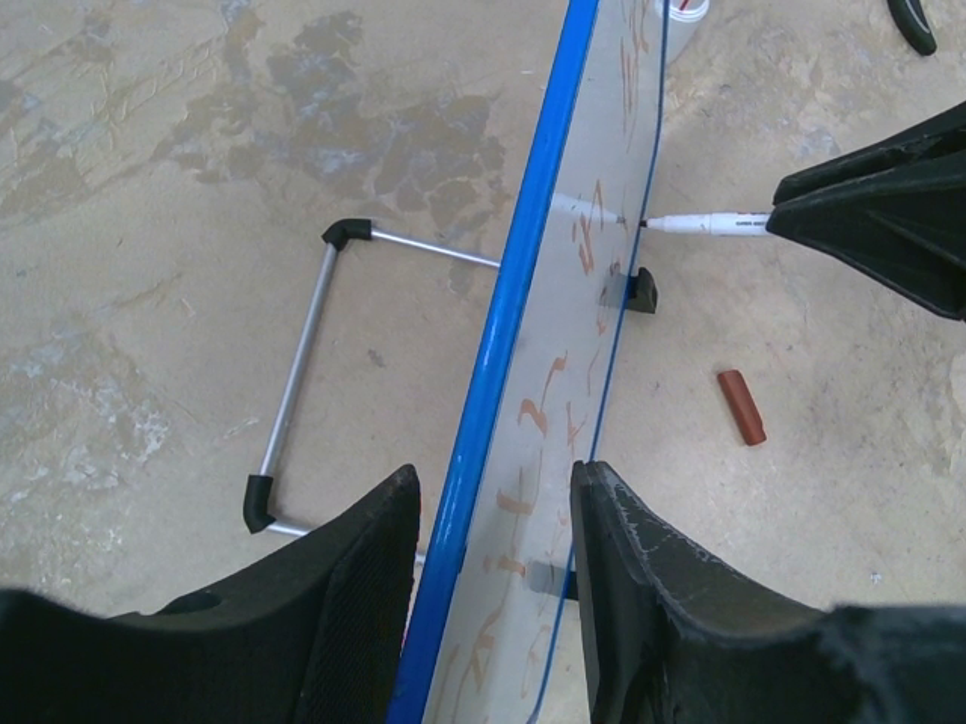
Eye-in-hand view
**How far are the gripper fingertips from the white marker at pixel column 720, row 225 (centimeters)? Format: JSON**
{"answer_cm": 17.3}

